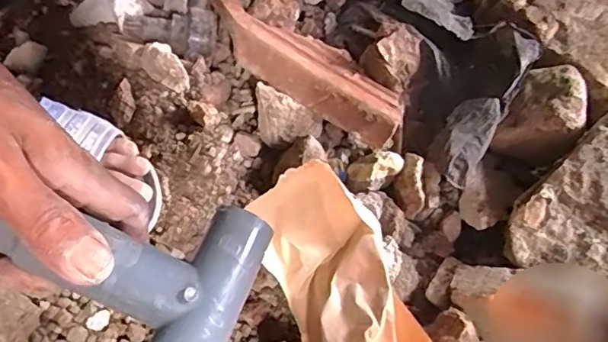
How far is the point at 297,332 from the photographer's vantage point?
43.1cm

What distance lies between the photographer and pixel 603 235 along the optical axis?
43.6 centimetres

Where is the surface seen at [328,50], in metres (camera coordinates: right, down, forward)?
(0.024, -0.117, 0.513)

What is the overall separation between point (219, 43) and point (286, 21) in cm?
7.0

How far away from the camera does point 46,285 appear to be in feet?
0.802

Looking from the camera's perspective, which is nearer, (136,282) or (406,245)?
(136,282)

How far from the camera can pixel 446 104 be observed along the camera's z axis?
511mm

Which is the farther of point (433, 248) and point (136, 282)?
point (433, 248)

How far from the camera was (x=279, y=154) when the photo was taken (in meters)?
0.489

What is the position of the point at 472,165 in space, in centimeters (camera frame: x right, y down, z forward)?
(15.1, -0.5, 47.6)

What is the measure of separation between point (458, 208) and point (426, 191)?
0.047 meters

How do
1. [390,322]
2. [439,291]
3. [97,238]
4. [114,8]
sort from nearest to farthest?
[97,238] < [390,322] < [439,291] < [114,8]

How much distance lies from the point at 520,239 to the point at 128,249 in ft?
1.094

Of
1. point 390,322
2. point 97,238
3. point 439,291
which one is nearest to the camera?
point 97,238

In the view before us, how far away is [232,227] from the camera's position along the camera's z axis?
0.852 ft

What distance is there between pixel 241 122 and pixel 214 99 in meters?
0.033

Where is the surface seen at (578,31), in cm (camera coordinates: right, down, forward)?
(27.3, -13.8, 52.7)

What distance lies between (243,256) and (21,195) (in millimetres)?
99

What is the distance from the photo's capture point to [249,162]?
0.484 m

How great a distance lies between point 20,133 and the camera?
21.3 centimetres

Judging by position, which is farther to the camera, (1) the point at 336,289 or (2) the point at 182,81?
(2) the point at 182,81

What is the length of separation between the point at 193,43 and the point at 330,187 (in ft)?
0.641

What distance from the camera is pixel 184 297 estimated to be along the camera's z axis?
236 mm
